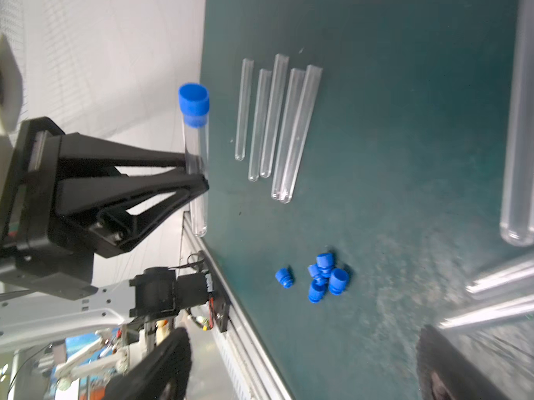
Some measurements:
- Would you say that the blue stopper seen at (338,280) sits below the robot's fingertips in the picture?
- Nope.
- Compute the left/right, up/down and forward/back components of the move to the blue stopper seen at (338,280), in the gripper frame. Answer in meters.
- Move the gripper 0.035m to the right, 0.087m down and 0.121m forward.
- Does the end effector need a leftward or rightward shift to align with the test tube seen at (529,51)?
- Should be right.
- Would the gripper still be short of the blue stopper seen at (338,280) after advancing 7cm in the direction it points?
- yep
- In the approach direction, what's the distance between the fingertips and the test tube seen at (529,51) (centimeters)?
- Approximately 10.1cm.
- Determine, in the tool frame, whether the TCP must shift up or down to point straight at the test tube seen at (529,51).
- In the end effector's frame, the vertical direction toward the test tube seen at (529,51) is up.
